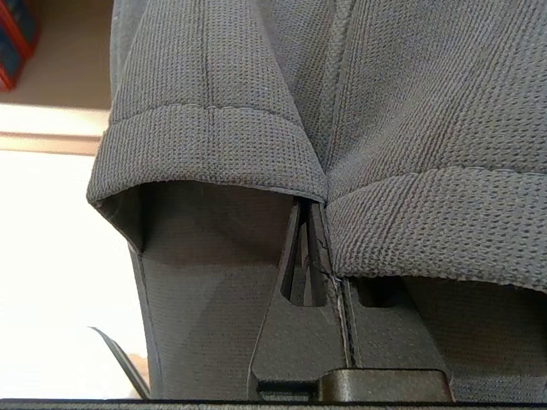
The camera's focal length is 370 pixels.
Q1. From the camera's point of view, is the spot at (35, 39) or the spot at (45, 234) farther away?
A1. the spot at (35, 39)

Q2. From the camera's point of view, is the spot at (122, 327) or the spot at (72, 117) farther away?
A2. the spot at (72, 117)

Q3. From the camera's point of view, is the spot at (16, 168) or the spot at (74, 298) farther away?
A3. the spot at (16, 168)

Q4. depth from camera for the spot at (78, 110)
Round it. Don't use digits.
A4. eighty-one centimetres

